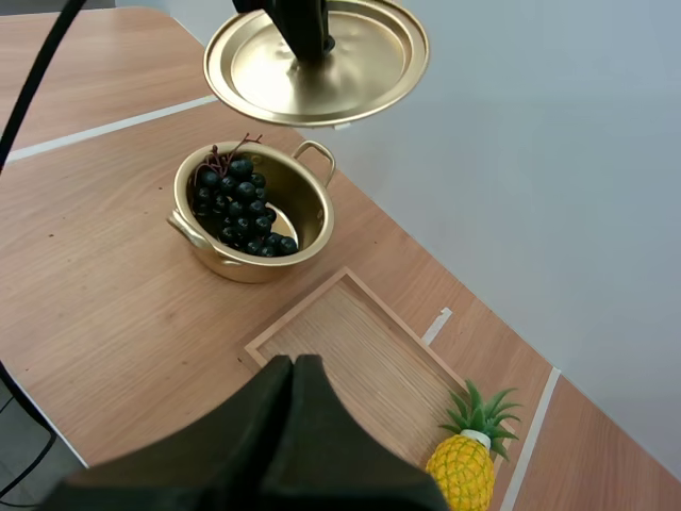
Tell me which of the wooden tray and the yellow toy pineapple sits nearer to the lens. the yellow toy pineapple
